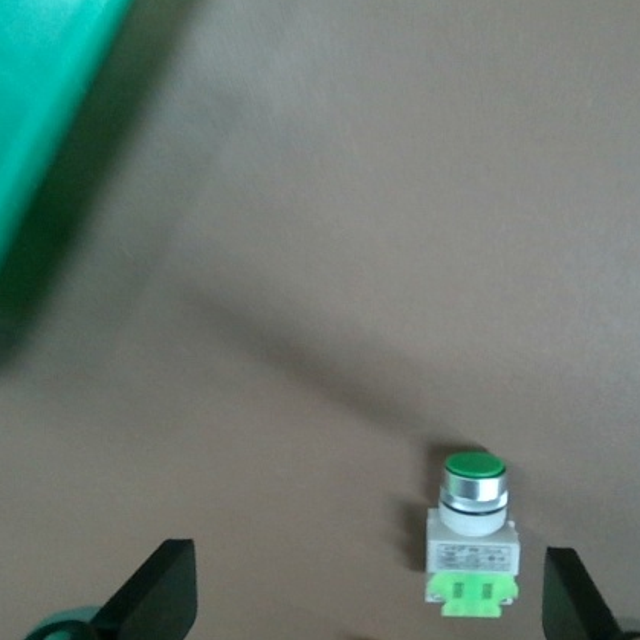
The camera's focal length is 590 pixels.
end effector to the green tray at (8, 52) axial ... 0.078 m
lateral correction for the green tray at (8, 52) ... left
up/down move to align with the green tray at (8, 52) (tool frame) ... up 0.174 m
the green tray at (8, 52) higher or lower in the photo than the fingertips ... higher
